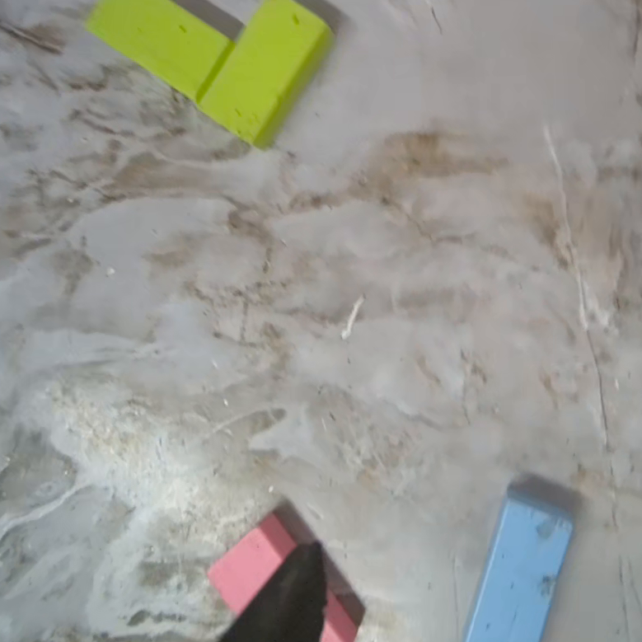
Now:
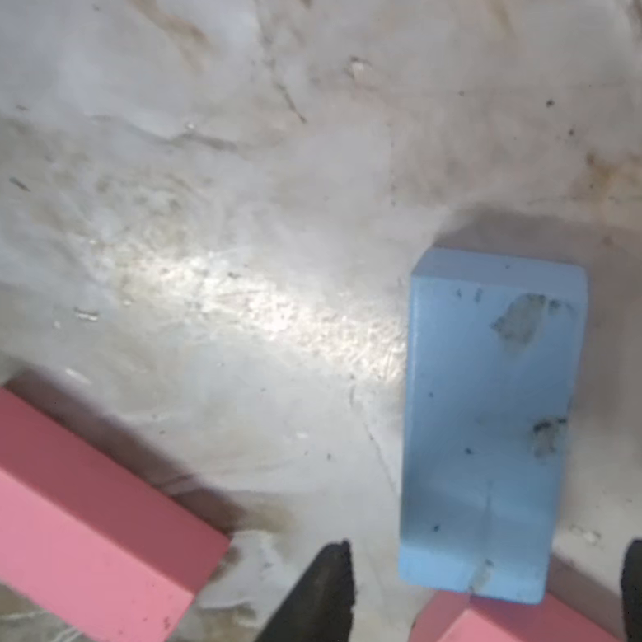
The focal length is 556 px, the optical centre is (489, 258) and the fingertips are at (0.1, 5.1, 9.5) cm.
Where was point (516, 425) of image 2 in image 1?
[535, 577]
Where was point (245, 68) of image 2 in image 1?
[452, 397]
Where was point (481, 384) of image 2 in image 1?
[524, 554]
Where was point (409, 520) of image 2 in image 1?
[476, 619]
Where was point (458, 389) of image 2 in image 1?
[513, 554]
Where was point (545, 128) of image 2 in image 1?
[563, 450]
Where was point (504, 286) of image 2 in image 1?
[543, 511]
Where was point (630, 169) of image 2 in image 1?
[593, 474]
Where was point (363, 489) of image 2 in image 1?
[440, 608]
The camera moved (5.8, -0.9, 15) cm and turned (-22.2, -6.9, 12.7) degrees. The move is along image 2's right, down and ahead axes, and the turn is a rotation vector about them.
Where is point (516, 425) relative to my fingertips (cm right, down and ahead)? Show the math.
Same point in image 1: (535, 577)
Lens distortion: small
Corrected for the turn = (535, 577) rotated by (22.2, 6.9, -12.7) degrees = (634, 315)
Parallax in x = 634 - 516 = 118 px
Pixels from centre = 634 - 489 = 145 px
Depth = (focal length * move right - pixels from centre * move ahead) / parallax = (556 * 5.8 - 145 * 15) / 118 = (3224.8 - 2175) / 118 = 1049.8 / 118 = 8.9 cm
Right of the camera: about 0.4 cm
Down from the camera: about 2.5 cm
Offset = (right, down, depth) - fingertips = (0.4, 2.5, 8.9) - (0.1, 5.1, 9.5) = (0.3, -2.6, -0.6) cm
Between the fingers? no
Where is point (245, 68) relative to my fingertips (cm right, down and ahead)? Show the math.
Same point in image 1: (452, 397)
Lens distortion: small
Corrected for the turn = (452, 397) rotated by (22.2, 6.9, -12.7) degrees = (526, 177)
Parallax in x = 526 - 245 = 281 px
Pixels from centre = 526 - 489 = 37 px
Depth = (focal length * move right - pixels from centre * move ahead) / parallax = (556 * 5.8 - 37 * 15) / 281 = (3224.8 - 555) / 281 = 2669.8 / 281 = 9.5 cm
Right of the camera: about -4.2 cm
Down from the camera: about -3.0 cm
Offset = (right, down, depth) - fingertips = (-4.2, -3.0, 9.5) - (0.1, 5.1, 9.5) = (-4.3, -8.1, 0.0) cm
Between the fingers? no
